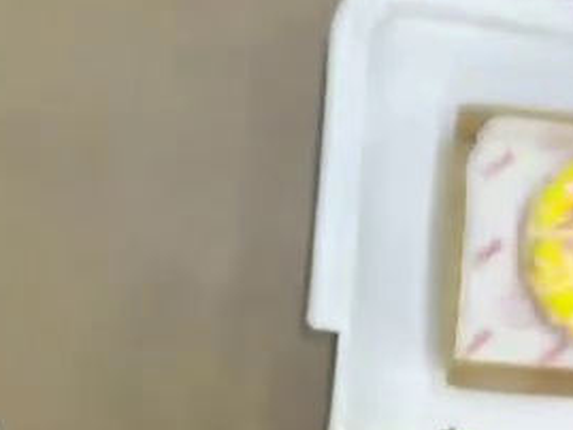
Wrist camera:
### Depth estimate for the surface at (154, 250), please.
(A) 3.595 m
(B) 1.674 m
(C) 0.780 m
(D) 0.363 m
(D)

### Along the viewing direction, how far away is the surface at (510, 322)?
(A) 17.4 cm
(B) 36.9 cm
(B)

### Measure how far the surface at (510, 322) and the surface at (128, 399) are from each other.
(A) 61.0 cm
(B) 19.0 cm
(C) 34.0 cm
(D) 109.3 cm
(B)

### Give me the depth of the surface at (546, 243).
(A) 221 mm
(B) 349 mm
(B)

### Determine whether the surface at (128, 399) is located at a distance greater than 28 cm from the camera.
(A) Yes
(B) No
(A)

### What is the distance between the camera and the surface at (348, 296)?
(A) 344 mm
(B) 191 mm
(A)

